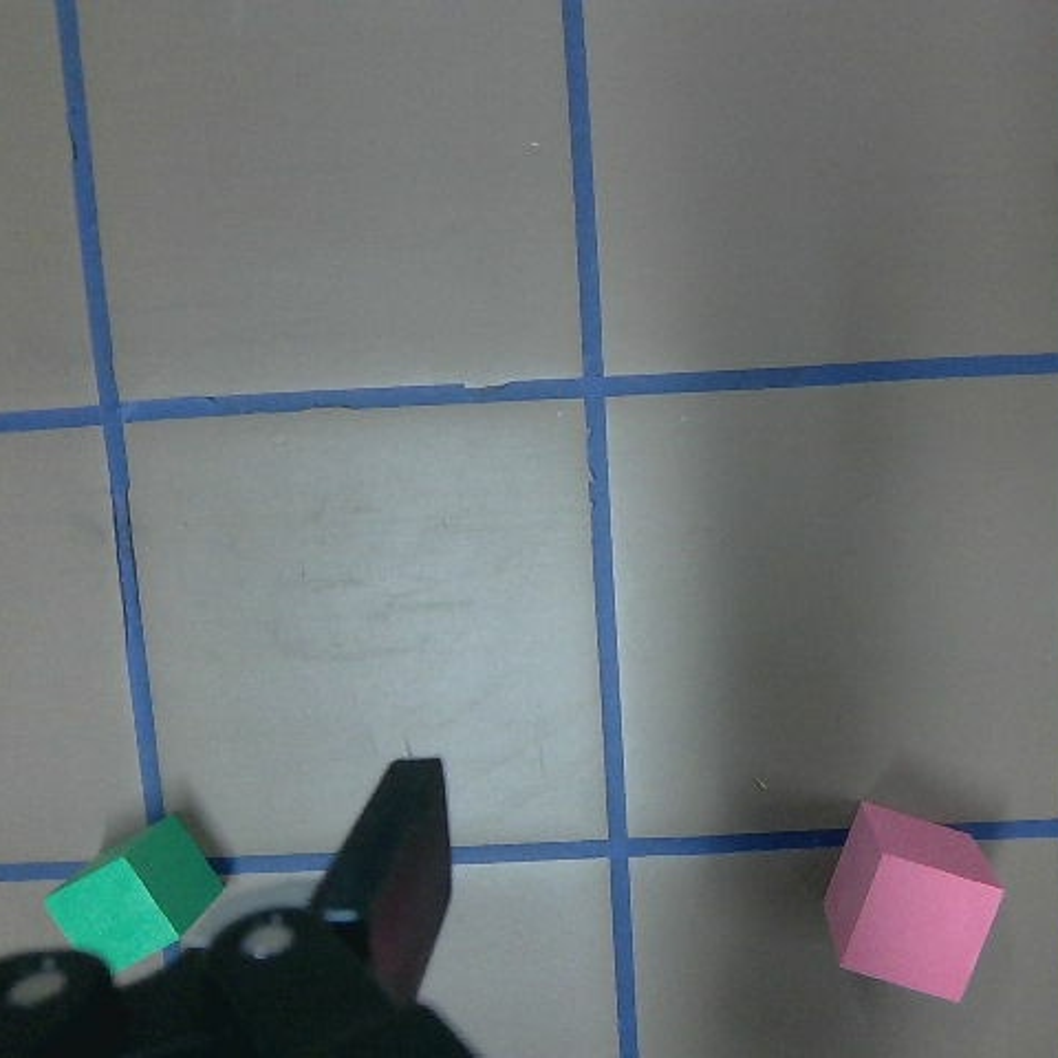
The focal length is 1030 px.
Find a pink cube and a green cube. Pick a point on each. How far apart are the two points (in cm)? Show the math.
Pink cube: pixel (915, 891), depth ≈ 46.8 cm
Green cube: pixel (142, 893), depth ≈ 49.2 cm
Offset across the image ≈ 36.5 cm
Depth offset = 49.2 - 46.8 = 2.4 cm
Total distance = √(offset across the image² + depth offset²) = √(36.5² + 2.4²) = 36.6 cm
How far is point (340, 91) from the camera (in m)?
0.484
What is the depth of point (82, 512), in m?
0.510
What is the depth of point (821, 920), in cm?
53.4
